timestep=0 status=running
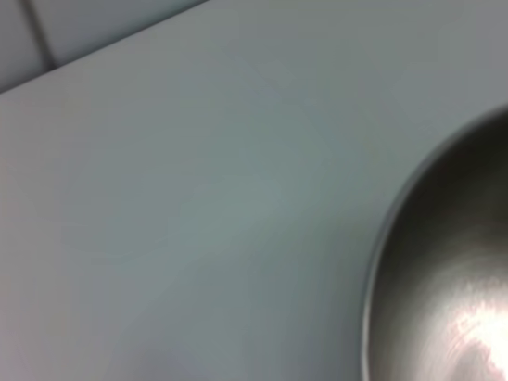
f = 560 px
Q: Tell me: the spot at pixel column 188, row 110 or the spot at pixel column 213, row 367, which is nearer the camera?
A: spot at pixel column 213, row 367
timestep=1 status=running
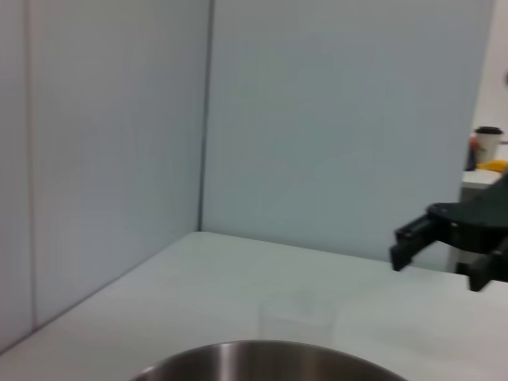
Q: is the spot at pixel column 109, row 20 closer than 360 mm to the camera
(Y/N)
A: N
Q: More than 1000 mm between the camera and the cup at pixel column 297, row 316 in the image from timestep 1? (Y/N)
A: N
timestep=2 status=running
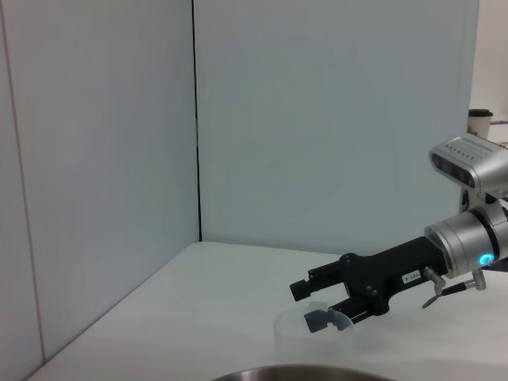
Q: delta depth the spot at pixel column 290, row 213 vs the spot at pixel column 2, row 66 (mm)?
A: 393
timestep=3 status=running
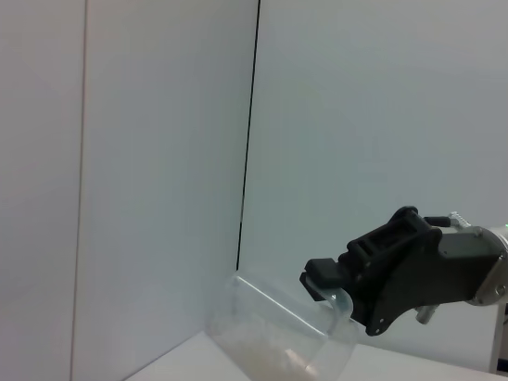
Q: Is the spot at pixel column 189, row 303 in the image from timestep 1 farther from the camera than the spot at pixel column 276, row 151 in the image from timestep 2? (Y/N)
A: N
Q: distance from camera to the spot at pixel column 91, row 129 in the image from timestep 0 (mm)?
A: 313
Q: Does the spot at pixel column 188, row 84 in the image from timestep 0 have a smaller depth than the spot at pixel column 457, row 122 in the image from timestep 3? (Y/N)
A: Y
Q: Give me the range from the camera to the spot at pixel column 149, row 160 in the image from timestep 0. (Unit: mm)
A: 306
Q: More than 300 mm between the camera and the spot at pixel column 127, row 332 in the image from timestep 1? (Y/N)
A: Y
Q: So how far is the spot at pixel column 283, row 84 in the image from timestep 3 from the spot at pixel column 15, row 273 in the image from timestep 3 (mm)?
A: 541
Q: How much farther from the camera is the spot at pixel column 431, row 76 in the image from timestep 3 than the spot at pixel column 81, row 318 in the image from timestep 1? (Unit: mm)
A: 181
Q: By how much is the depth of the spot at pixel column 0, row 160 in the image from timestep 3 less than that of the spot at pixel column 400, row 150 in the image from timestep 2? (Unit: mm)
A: 341
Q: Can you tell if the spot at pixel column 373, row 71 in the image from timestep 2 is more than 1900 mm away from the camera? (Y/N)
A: N
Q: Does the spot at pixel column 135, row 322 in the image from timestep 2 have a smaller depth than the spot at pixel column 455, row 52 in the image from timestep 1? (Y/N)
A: Y
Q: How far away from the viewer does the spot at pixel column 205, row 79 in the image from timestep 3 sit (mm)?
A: 793
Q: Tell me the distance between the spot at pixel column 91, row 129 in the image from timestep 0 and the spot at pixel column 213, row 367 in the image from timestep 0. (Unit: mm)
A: 147
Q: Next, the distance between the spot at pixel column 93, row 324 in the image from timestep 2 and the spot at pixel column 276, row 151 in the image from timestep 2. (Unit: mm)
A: 384
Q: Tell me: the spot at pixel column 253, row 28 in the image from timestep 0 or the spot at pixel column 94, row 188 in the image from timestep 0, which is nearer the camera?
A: spot at pixel column 94, row 188 in the image from timestep 0
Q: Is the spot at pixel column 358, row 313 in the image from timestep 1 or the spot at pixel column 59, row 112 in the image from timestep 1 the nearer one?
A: spot at pixel column 59, row 112 in the image from timestep 1
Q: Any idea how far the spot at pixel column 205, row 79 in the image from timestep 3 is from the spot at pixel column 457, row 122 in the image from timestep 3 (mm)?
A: 357
